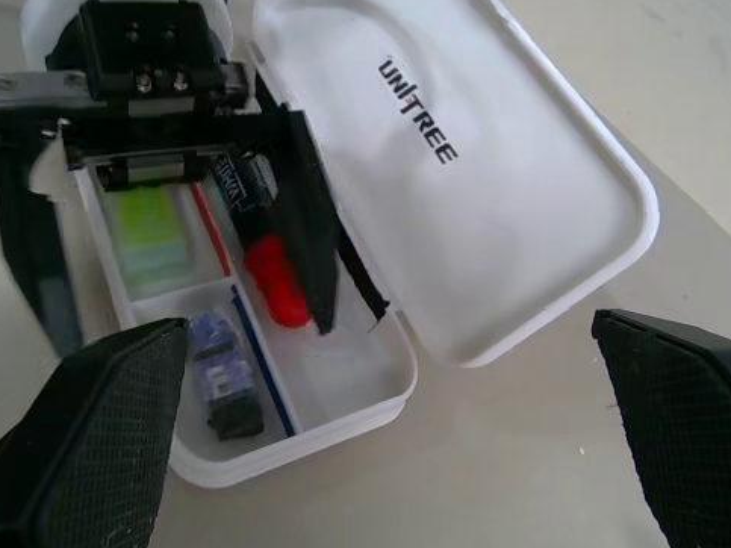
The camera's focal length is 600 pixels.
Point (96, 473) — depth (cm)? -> Point (96, 473) sits about 6.4 centimeters away.
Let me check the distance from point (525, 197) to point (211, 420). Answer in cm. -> Around 12.7 centimeters.
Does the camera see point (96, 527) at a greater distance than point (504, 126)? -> No
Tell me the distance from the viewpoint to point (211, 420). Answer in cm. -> 19.6 centimeters.
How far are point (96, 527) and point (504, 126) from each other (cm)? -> The distance is about 17.6 centimeters.
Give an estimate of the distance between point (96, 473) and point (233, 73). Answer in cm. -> Approximately 14.8 centimeters.
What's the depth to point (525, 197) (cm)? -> Around 19.7 centimeters.
